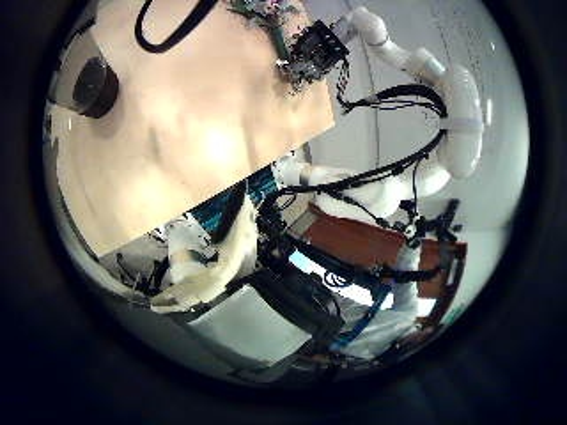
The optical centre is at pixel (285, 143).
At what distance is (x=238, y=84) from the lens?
0.37 metres

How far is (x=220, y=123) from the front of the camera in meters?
0.35

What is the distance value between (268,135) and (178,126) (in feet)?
0.91

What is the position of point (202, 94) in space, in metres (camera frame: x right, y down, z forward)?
(-0.218, -0.129, 0.306)

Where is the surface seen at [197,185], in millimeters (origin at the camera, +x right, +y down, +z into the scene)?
(-235, 111, 309)

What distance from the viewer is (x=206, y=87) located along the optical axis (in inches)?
12.21

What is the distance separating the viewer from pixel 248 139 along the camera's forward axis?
407 mm

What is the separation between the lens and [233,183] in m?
0.38

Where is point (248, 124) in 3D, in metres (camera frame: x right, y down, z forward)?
(-0.113, -0.059, 0.405)

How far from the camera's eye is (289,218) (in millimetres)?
1619

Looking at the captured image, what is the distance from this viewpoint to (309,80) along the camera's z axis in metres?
0.42

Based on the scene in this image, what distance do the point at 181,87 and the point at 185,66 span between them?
0.197ft

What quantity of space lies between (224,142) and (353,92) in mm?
1046

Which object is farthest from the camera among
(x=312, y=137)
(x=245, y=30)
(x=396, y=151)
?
(x=396, y=151)

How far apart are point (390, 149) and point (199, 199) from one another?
1.27 meters

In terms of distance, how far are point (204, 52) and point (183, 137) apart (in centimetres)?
24.2

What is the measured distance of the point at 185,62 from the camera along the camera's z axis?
0.26 m

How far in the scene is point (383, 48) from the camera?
10.78 inches

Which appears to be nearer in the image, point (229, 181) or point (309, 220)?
point (229, 181)

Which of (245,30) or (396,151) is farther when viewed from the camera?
(396,151)

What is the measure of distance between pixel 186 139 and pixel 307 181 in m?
0.38

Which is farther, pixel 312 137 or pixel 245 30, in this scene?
pixel 312 137

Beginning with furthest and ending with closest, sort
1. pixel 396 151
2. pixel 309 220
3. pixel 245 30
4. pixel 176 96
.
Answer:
pixel 309 220 → pixel 396 151 → pixel 245 30 → pixel 176 96
